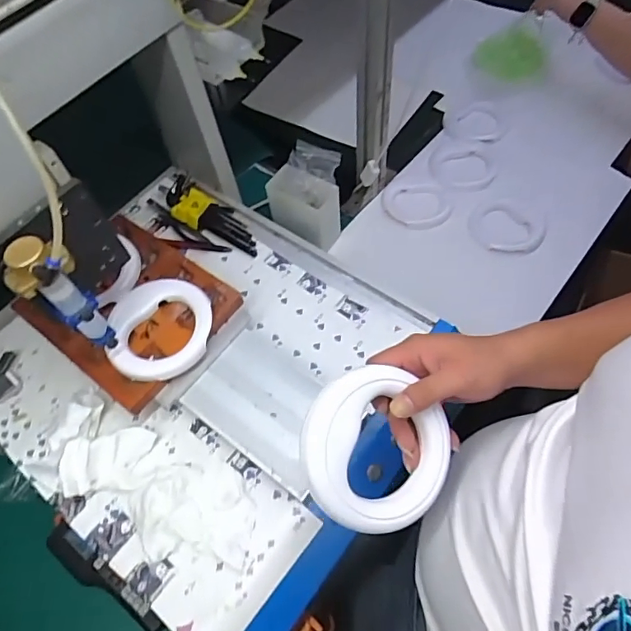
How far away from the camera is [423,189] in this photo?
38.02 inches

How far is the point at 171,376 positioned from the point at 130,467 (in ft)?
0.38

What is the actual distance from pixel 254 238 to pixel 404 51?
0.80 meters

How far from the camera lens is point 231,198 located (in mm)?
777

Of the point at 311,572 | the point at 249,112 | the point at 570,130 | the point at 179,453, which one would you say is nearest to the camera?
the point at 311,572

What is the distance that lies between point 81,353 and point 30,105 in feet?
0.90

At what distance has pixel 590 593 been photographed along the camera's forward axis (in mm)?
254

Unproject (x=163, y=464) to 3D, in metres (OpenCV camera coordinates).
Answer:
(-0.180, 0.176, 0.583)

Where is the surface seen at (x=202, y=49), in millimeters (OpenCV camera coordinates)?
(-140, -328, 607)

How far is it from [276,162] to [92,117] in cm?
40.5

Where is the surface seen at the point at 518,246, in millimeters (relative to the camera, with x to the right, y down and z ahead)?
(361, -122, 873)

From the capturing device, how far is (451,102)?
1.08 metres

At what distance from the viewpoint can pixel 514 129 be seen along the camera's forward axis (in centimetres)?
101.8

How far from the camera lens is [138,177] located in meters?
0.92

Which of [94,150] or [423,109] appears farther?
[423,109]

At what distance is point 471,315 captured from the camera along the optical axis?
3.031 ft

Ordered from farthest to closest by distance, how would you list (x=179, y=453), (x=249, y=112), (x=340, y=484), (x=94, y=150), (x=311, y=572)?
(x=249, y=112), (x=94, y=150), (x=179, y=453), (x=311, y=572), (x=340, y=484)

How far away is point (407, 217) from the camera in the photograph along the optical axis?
3.035ft

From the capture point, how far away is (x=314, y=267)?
0.70 meters

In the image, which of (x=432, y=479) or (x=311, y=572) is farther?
(x=311, y=572)

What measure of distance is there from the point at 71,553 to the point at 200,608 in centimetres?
29.2

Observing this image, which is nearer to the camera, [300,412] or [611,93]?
[300,412]

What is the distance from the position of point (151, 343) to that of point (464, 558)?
0.41 metres
